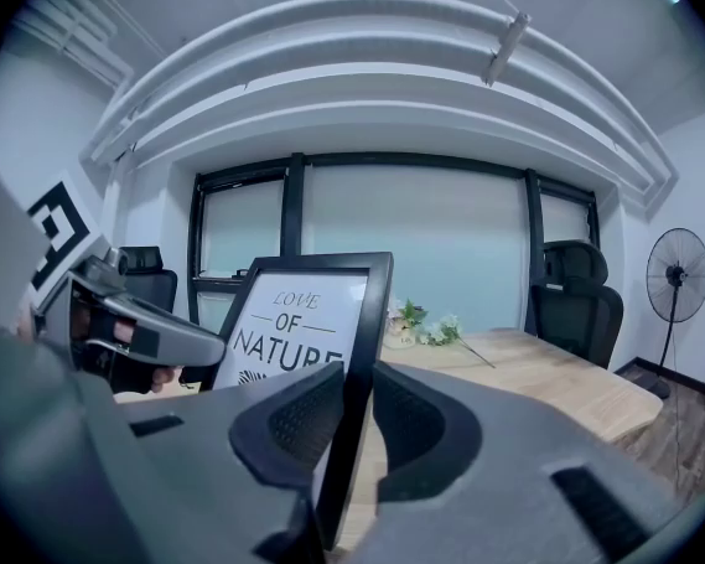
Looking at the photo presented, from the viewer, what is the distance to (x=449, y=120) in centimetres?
71.5

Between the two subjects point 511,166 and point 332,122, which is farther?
point 511,166

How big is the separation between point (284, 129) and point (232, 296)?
116.7 cm

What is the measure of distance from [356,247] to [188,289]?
1.37m

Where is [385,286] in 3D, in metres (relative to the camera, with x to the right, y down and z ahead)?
(0.023, 0.003, 0.126)

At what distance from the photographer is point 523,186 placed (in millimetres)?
976

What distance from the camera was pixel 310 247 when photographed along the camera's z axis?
1.21 meters

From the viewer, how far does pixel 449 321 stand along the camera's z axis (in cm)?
66.8

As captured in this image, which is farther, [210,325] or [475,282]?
[210,325]

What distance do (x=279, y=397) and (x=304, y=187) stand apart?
1323mm

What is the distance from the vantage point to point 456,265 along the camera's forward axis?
111.3 cm

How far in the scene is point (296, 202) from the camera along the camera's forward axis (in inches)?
43.13

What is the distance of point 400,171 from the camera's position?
1.10 metres

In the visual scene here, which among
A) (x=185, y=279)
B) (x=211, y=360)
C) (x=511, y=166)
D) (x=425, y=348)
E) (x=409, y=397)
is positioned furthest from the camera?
(x=185, y=279)

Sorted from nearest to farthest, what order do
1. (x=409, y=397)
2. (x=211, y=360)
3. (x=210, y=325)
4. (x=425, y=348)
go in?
(x=409, y=397), (x=211, y=360), (x=425, y=348), (x=210, y=325)

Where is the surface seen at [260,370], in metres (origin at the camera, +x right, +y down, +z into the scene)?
(-0.071, 0.069, 0.131)

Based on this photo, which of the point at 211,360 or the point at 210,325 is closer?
the point at 211,360

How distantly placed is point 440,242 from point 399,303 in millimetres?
677

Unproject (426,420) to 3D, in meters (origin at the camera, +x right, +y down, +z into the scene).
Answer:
(0.030, 0.057, 0.064)

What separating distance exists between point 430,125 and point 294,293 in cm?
109.7

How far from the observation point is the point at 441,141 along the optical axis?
2.821ft

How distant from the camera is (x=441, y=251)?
1.12 metres

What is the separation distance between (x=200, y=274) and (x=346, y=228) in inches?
48.31
